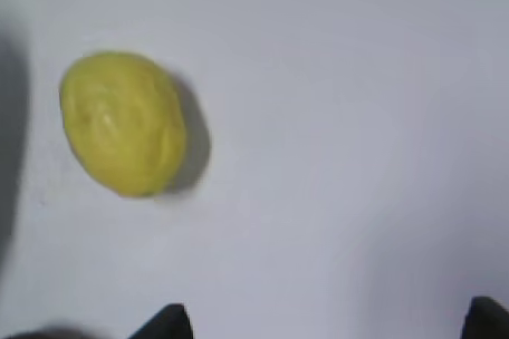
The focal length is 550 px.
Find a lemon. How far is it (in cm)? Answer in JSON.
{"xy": [123, 122], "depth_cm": 28.2}
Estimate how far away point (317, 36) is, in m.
0.338
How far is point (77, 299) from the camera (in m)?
0.349
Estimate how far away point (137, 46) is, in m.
0.335
